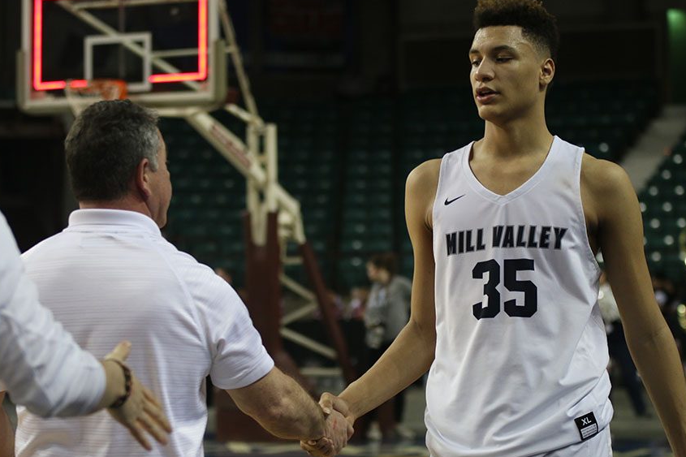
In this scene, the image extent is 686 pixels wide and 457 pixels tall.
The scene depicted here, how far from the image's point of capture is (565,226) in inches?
125

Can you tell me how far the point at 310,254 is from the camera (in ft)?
39.0

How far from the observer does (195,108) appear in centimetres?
1064

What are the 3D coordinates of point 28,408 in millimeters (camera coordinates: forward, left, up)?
(2053, 558, -320)

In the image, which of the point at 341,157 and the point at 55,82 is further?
the point at 341,157

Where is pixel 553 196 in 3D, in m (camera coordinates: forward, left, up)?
(3.23, -0.59, 0.09)

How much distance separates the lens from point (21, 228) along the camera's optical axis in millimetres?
20537

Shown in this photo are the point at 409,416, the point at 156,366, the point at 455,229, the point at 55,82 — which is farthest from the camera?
the point at 409,416

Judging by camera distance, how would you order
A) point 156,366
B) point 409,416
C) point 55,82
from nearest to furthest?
point 156,366 → point 55,82 → point 409,416

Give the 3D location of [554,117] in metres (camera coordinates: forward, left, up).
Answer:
(20.35, -3.72, 1.95)

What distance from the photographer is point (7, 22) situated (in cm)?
2146

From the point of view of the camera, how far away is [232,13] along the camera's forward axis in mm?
22394

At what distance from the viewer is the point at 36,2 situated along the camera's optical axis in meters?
10.6

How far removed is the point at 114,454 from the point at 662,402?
148 cm

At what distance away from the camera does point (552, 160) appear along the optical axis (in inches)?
131

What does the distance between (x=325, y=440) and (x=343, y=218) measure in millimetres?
15673

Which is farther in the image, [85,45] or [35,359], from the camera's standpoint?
[85,45]

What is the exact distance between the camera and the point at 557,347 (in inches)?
123

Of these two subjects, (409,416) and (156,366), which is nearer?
(156,366)

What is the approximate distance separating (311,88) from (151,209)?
1973 centimetres

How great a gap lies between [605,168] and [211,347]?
1210 mm

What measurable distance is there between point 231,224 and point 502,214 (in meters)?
15.7

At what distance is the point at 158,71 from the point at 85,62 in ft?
11.3
